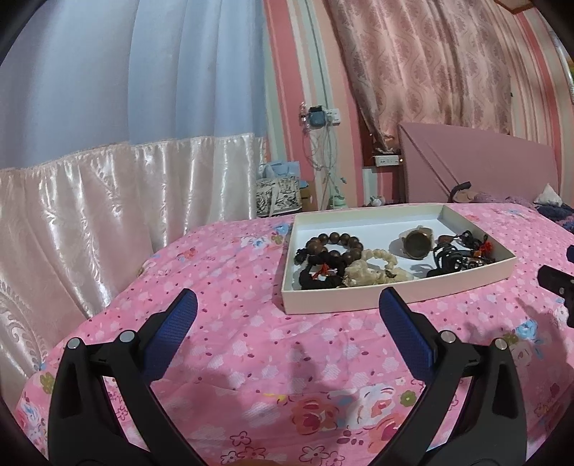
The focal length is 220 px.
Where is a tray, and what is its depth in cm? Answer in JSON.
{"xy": [377, 227], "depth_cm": 40.9}
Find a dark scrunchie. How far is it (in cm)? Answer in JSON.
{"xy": [335, 262], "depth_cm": 27.7}
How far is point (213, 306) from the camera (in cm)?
24.7
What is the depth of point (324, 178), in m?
1.27
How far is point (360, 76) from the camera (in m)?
0.95
